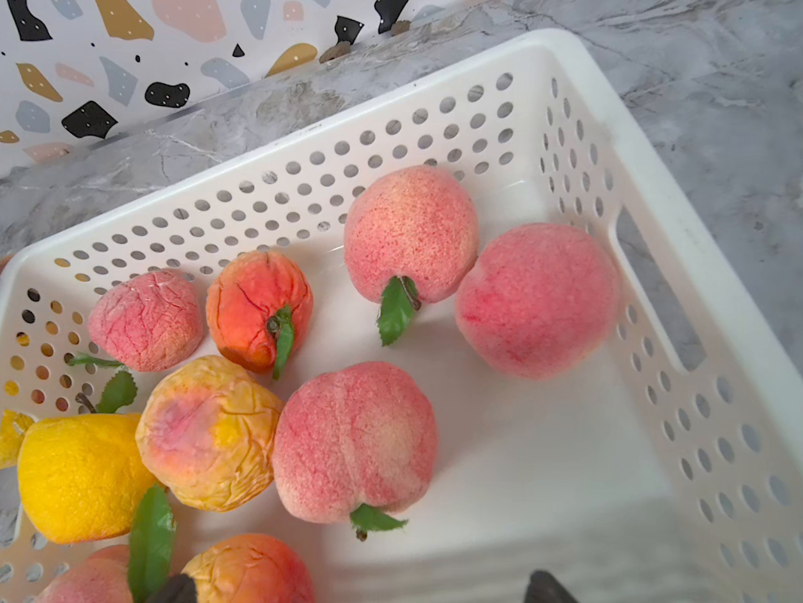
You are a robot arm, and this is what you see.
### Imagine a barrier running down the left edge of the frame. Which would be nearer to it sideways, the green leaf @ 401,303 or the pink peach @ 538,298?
the green leaf

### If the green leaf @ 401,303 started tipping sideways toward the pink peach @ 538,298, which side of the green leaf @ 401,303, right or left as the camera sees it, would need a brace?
right

